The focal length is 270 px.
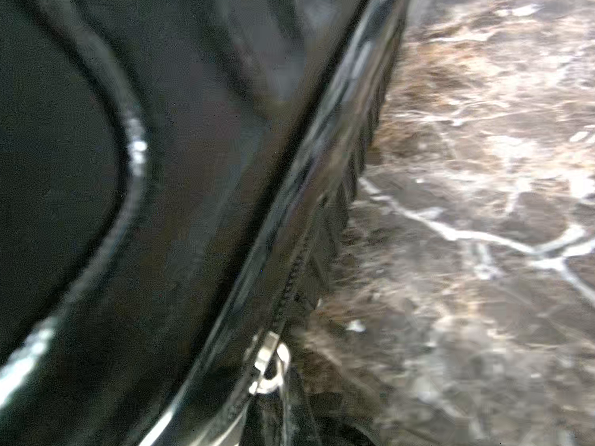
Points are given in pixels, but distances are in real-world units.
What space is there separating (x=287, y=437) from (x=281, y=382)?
0.02 metres

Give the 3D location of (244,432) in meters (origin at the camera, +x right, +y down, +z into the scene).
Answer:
(-0.013, 0.048, 0.063)

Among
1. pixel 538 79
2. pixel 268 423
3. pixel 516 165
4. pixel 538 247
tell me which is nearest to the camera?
pixel 268 423

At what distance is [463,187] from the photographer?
184mm

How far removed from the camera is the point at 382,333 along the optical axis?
15.4cm

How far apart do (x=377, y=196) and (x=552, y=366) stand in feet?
0.39

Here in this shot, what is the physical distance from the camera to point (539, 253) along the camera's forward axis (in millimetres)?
155

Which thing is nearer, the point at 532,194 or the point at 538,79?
the point at 532,194

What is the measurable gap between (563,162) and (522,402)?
0.13 m

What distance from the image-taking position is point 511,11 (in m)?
0.25

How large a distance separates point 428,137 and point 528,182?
0.07 meters

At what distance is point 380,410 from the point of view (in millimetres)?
137

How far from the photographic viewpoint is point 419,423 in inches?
5.17

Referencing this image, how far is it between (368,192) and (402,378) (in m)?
0.11

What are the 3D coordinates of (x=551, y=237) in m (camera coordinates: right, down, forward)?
(0.137, 0.008, 0.157)

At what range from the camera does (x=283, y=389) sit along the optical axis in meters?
0.08

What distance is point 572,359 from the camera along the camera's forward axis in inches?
5.14

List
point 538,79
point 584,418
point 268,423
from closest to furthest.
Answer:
point 268,423 < point 584,418 < point 538,79

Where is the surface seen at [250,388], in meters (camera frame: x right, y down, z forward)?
(-0.015, 0.050, 0.084)

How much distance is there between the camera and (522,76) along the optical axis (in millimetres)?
213

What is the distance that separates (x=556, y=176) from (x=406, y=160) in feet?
0.27

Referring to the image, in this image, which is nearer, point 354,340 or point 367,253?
point 354,340

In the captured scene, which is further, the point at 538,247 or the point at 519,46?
the point at 519,46
